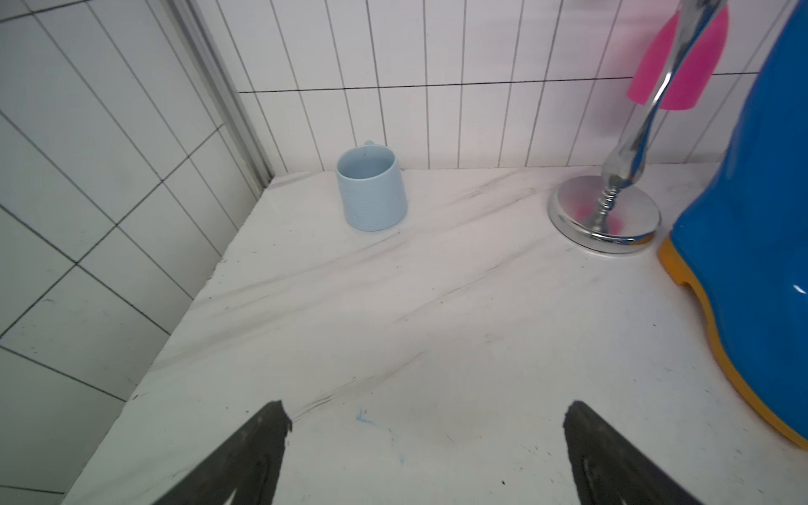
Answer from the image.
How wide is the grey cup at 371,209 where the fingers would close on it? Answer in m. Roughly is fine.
Roughly 0.09 metres.
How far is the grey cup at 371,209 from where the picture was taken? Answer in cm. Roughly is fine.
Roughly 41 centimetres.
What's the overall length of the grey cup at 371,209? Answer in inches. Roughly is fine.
Roughly 5 inches.
